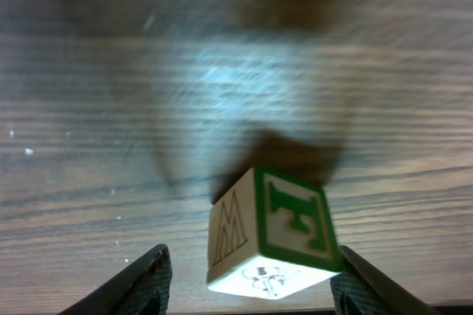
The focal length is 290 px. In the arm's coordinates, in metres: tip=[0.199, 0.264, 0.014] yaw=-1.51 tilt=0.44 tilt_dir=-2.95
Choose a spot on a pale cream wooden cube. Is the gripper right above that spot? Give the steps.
Pale cream wooden cube: at (272, 246)
Where the gripper would land: (249, 260)
Offset right in the picture ≈ 0.005 m
Offset up in the picture ≈ 0.023 m
Picture right, in the arm's axes = (cos(yaw), sin(yaw)) = (cos(-1.51), sin(-1.51)) = (0.061, -0.998)
Picture up, in the arm's axes = (-sin(yaw), cos(yaw)) = (0.998, 0.061)
Move = offset right × picture right + offset up × picture up = 0.005 × (0.061, -0.998) + 0.023 × (0.998, 0.061) = (0.023, -0.004) m
New position = tip + move = (0.199, 0.264) + (0.023, -0.004) = (0.222, 0.260) m
Distance to move = √(0.023² + (-0.004)²) = 0.023 m
Lined up (within 0.02 m)? 0.023 ≥ 0.02, so no
